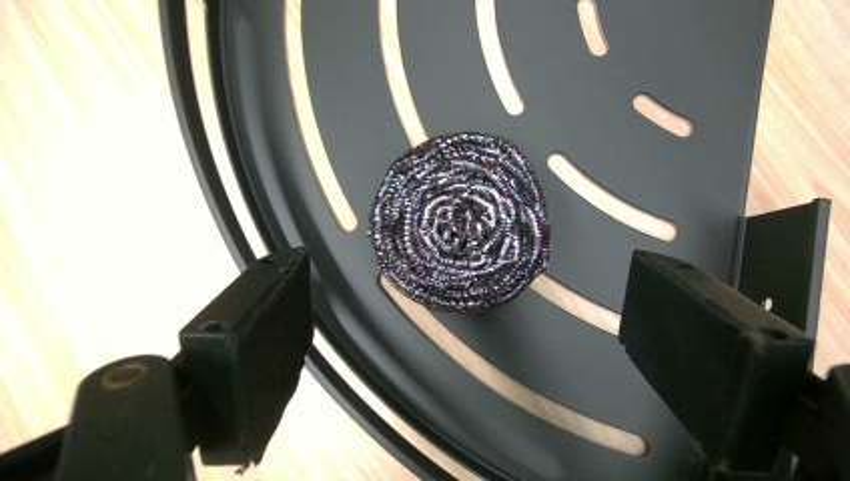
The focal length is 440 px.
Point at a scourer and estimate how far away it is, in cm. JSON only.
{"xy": [460, 235], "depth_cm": 13.4}
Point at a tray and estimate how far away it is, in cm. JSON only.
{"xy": [640, 61], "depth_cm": 17.1}
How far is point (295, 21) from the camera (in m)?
0.182
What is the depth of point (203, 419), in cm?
6.2
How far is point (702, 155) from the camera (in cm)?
16.7
